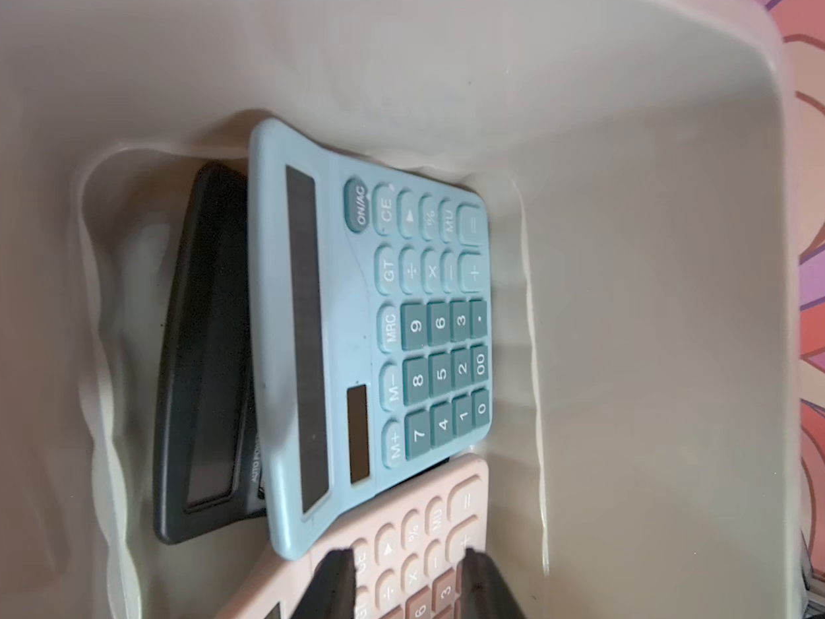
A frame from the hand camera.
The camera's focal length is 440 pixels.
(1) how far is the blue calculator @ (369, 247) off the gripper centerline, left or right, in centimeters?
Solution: 1.3 centimetres to the left
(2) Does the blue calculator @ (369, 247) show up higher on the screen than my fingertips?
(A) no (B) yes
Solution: B
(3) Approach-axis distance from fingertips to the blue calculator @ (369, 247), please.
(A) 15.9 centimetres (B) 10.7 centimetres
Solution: B
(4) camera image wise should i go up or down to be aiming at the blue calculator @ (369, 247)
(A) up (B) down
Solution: A
